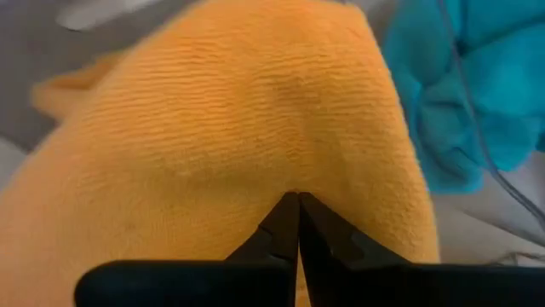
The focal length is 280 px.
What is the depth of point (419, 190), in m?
0.09
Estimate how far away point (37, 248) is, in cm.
10.1
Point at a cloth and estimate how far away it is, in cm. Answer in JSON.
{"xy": [241, 112], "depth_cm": 9.8}
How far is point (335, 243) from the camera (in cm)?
6.6
